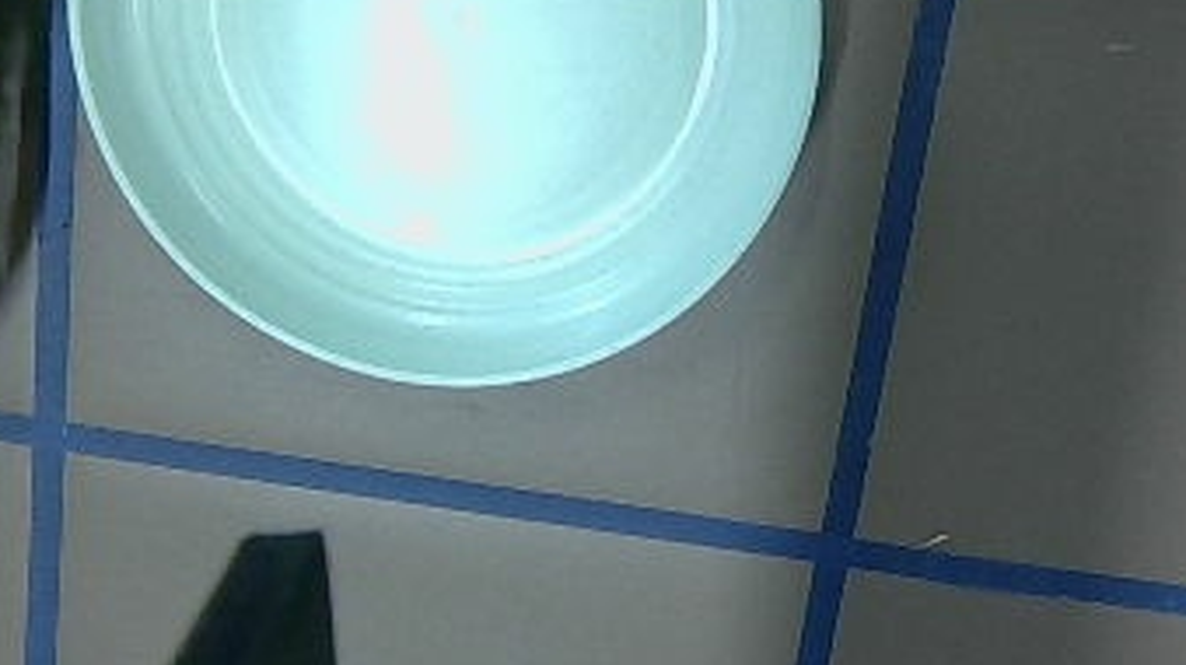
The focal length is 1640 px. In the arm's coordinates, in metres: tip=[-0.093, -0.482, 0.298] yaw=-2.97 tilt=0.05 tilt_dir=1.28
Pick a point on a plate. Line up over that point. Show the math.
Plate: pixel (446, 5)
Where the gripper would land: (794, 47)
Gap right in the image ≈ -0.094 m
Gap up in the image ≈ 0.009 m
Image right, in the arm's axes = (cos(yaw), sin(yaw)) = (cos(-2.97), sin(-2.97)) = (-0.985, -0.171)
Image up, in the arm's axes = (-sin(yaw), cos(yaw)) = (0.171, -0.985)
Move = gap right · image right + gap up · image up = -0.094 · (-0.985, -0.171) + 0.009 · (0.171, -0.985) = (0.094, 0.007) m
Target = tip + move = (-0.093, -0.482) + (0.094, 0.007) = (0.001, -0.475) m
Length of the move = √(0.094² + 0.007²) = 0.094 m
Lined up already (within 0.02 m)? 0.094 ≥ 0.02, so no
